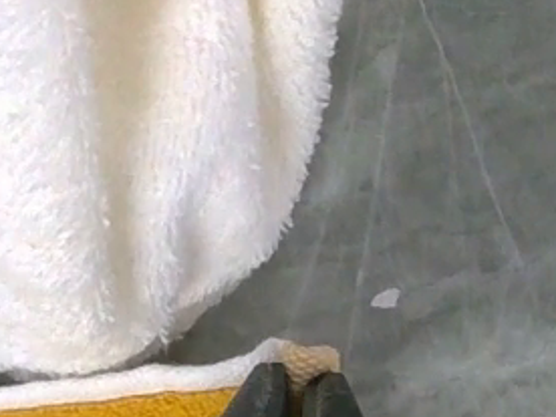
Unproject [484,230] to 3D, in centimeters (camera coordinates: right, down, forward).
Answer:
(4.2, 0.5, 17.5)

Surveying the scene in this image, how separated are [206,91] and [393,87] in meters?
0.046

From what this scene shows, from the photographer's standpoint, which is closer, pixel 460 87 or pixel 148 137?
pixel 148 137

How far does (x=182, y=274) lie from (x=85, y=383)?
0.155 ft

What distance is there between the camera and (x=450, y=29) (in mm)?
172

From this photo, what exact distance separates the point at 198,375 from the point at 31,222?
0.061 meters

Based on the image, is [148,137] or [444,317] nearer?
[148,137]

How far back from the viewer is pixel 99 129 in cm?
13.5

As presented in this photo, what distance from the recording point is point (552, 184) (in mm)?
173

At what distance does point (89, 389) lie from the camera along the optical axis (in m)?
0.187

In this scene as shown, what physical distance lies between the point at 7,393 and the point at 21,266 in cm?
6.0

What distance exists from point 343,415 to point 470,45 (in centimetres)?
8.8

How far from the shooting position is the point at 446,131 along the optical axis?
0.174 m

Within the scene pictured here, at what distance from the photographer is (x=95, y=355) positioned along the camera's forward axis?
0.151 metres

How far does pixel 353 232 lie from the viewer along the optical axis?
17.9cm

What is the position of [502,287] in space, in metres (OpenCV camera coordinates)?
(0.046, 0.016, 0.176)

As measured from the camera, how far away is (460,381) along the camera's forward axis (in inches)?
7.06

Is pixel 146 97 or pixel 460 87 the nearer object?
pixel 146 97

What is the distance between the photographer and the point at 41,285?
14.2 centimetres

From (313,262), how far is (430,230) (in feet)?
0.081

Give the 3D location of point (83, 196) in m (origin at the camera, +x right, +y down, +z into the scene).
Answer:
(-0.029, -0.002, 0.135)
